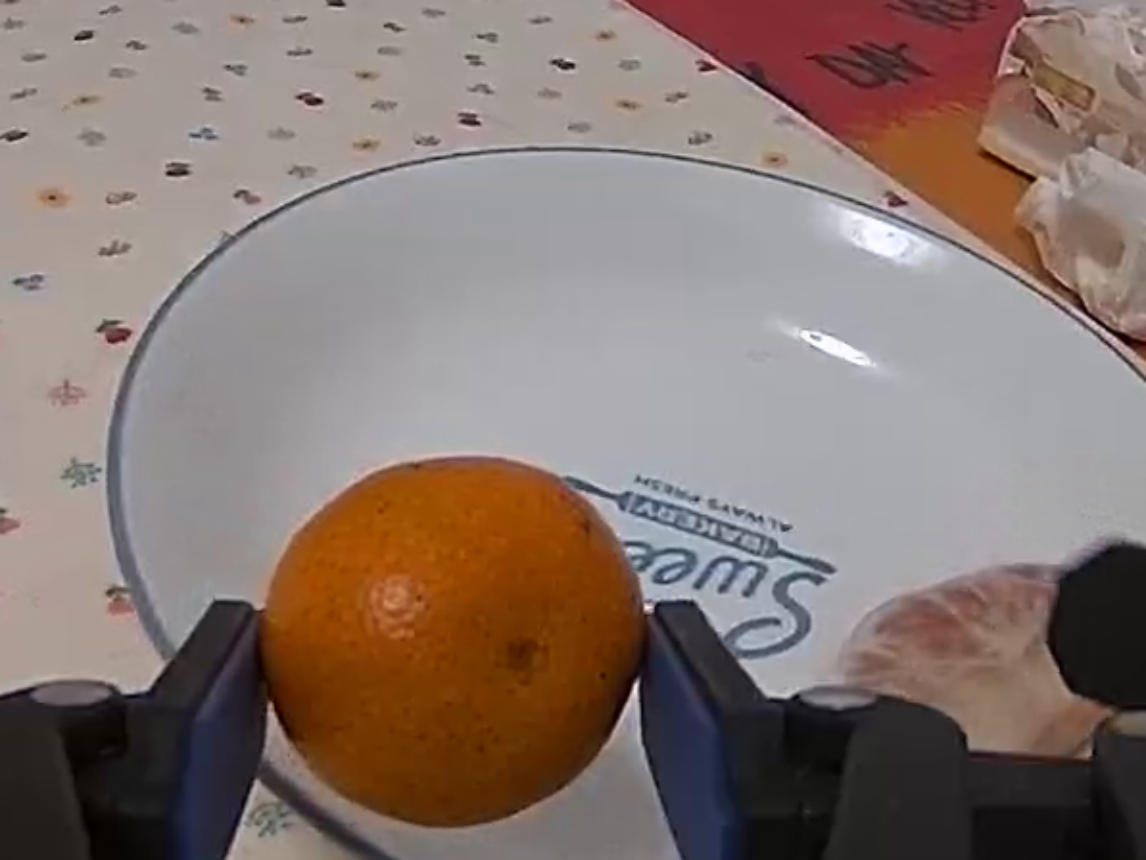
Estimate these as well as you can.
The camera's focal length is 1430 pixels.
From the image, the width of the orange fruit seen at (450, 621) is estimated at 3.9 centimeters.
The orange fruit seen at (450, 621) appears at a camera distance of 13.6 centimeters.
